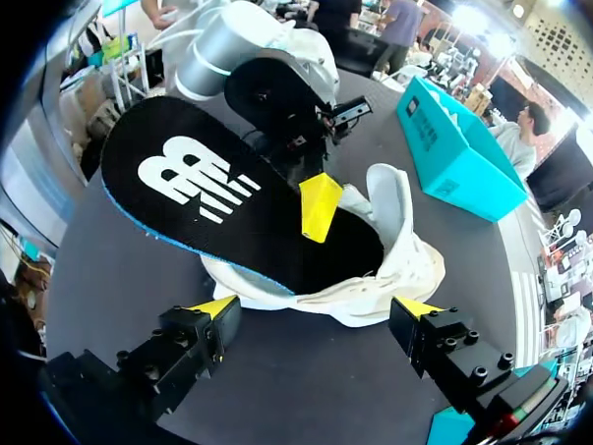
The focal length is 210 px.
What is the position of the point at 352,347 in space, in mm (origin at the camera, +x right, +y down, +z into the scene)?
(62, 147, 204)

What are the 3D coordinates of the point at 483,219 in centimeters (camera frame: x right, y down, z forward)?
(47.4, -0.9, 36.9)

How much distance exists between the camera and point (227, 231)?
0.089 meters

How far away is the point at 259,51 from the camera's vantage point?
0.390 ft

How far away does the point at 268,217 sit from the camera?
11.3cm

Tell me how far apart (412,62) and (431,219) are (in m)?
4.353

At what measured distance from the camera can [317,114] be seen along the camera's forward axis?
152mm

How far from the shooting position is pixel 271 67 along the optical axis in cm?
12.2

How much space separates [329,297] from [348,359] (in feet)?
0.390

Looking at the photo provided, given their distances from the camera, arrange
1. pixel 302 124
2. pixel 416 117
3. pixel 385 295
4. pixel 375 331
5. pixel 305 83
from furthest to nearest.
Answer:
pixel 416 117, pixel 375 331, pixel 385 295, pixel 302 124, pixel 305 83

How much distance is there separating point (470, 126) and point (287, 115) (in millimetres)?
732

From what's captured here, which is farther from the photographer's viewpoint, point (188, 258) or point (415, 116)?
point (415, 116)

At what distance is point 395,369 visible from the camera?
19.1cm

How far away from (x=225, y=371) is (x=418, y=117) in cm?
60.2

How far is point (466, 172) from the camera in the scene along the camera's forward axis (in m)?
0.276

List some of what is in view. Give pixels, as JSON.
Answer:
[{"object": "shoe", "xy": [406, 273]}, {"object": "black insole", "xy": [205, 189]}]

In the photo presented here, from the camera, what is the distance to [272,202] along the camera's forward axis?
0.119 metres

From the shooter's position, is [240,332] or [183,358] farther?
[240,332]
